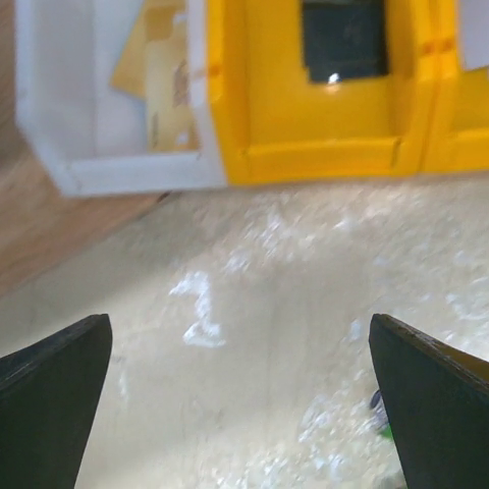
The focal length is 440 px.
Input: hand lined up w/ the yellow bin at <264, 107> to within 2 cm?
Output: No
Input: Quick check: fingertips to the yellow bin at <264, 107>, along the approach axis, how far?
Output: Around 20.9 cm forward.
